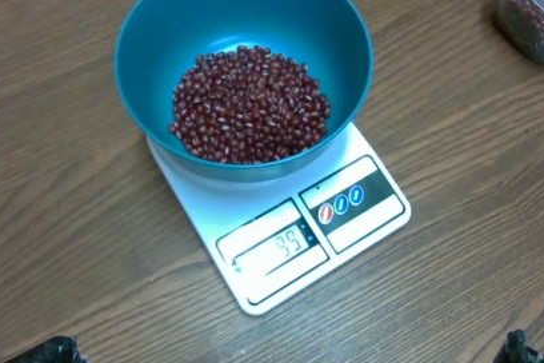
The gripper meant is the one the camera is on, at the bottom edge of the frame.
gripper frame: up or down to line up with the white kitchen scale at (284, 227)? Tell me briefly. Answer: Go down.
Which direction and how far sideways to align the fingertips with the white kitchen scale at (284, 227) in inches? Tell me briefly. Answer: Close to 0.3 inches to the left.
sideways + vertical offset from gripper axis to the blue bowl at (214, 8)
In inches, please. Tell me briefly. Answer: You'd go 2.4 inches to the left and 2.5 inches up.
